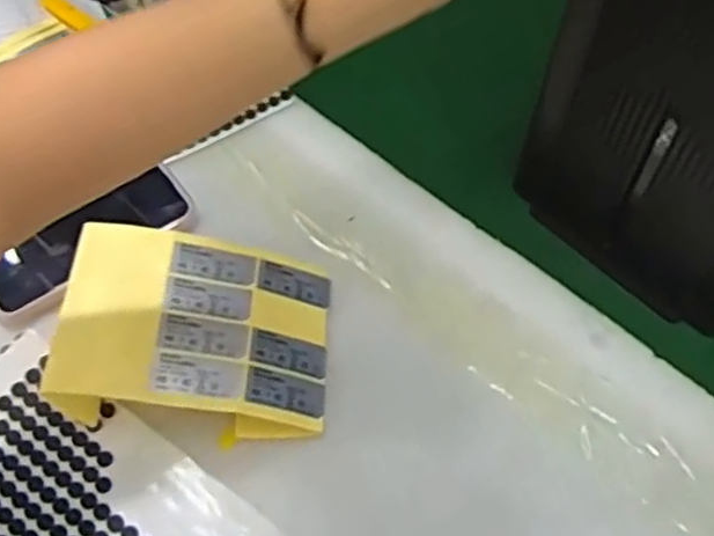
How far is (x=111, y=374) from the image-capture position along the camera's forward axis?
454 mm

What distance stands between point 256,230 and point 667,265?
284 mm

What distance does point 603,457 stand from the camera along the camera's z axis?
47.7 cm

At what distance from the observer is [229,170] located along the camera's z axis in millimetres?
591

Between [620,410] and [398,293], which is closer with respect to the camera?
[620,410]

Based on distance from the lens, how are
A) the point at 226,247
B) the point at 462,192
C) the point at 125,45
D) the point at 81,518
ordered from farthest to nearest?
1. the point at 462,192
2. the point at 226,247
3. the point at 81,518
4. the point at 125,45

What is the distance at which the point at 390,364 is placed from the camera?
519 mm

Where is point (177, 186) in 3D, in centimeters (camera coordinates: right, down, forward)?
(-13.0, -5.9, 57.5)

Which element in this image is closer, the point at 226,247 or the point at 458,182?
the point at 226,247

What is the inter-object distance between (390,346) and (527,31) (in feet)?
0.923

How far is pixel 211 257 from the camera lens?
0.513 metres

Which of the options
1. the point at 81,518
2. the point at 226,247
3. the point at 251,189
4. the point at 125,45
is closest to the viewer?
the point at 125,45

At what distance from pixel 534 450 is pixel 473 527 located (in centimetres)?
6.2

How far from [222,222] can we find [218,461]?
172 mm

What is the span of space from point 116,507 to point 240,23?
0.287 meters

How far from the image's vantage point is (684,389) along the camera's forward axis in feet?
1.614

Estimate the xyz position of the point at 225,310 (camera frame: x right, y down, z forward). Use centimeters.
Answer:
(-8.3, 2.7, 49.5)

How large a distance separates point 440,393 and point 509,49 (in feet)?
0.953

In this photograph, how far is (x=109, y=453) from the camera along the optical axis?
480 millimetres

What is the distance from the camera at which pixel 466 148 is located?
0.649 m

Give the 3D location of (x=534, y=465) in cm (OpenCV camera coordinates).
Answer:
(10.9, 12.2, 47.9)

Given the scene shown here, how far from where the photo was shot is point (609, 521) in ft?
1.507

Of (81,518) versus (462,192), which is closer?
(81,518)
